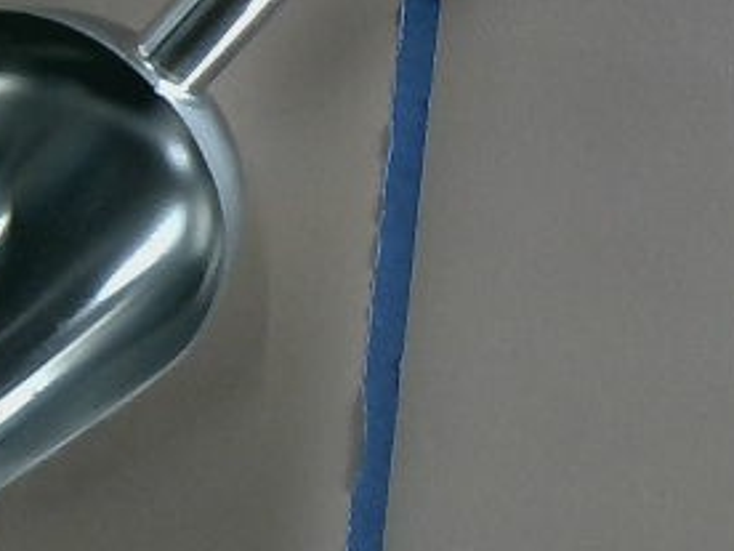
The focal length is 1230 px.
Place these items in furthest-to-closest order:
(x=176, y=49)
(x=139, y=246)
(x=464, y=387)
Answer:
(x=464, y=387) > (x=139, y=246) > (x=176, y=49)

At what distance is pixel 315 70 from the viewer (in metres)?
0.33

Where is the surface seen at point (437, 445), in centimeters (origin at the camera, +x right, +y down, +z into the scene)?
(1.9, 4.6, 34.0)

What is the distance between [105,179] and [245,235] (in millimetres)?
42

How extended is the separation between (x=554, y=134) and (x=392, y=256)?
5.4cm

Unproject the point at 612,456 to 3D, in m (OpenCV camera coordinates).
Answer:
(0.067, 0.050, 0.333)

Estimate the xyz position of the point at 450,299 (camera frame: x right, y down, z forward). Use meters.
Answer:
(0.023, 0.006, 0.332)

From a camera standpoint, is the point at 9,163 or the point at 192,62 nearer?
the point at 192,62

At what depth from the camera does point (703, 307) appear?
1.058 feet

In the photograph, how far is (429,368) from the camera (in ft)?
1.10

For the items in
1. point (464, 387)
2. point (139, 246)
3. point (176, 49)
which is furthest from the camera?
point (464, 387)

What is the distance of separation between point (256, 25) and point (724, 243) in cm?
13.4

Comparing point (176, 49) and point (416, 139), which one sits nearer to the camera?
point (176, 49)

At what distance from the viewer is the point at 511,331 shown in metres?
0.33

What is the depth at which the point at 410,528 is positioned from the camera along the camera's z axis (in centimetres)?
34.6

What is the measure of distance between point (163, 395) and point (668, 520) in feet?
0.47

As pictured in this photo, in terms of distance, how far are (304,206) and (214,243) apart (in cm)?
3.4

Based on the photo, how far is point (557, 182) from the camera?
32.2cm

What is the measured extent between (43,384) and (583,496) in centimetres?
14.3

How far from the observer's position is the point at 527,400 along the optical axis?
334 millimetres

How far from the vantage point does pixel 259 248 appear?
33.8cm

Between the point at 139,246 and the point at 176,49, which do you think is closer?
the point at 176,49

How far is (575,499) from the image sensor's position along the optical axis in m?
0.34
